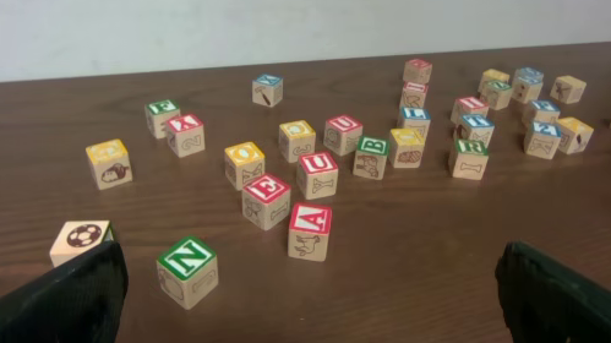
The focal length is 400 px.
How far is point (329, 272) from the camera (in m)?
0.30
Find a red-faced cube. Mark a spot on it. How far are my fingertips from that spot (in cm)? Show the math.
Where the fingertips would meet: at (305, 265), depth ≈ 9.5 cm
Red-faced cube: at (318, 168), depth ≈ 35.9 cm
Ahead = object depth − fingertip depth = 35.9 − 9.5 = 26.4 cm
Right of the fingertips ≈ 1.0 cm
Down from the fingertips ≈ 0.6 cm
Straight-line distance = √(ahead² + right² + down²) = √(26.4² + 1.0² + 0.6²) = 26.4 cm
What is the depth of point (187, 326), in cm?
25.5
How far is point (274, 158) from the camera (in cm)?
41.9
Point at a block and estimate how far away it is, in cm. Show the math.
Pixel: (187, 265)
Edge pixels: (165, 293), (210, 249)
Size in pixels = √((210 − 165)² + (293 − 249)²) = 63 px
Physical size ≈ 4.2 cm
Distance = focal length × physical size / size in pixels = 400 × 4.2 / 63 = 26.7 cm
